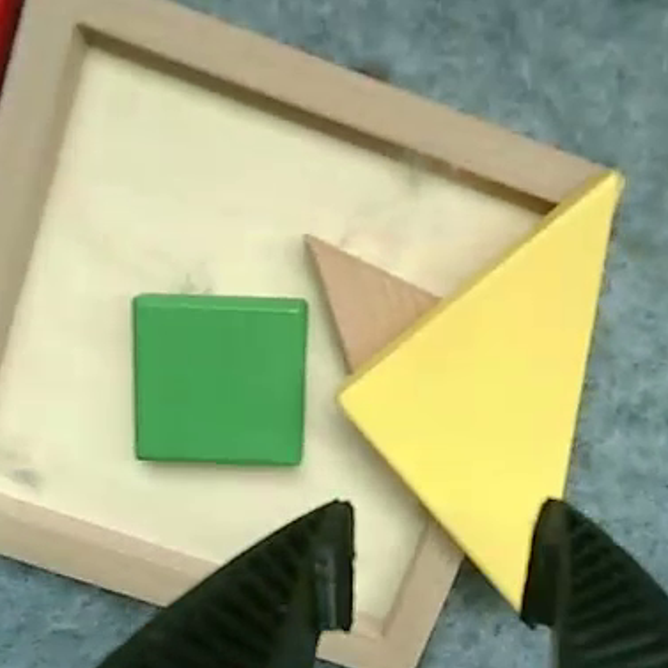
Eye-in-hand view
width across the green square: 3.5 centimeters
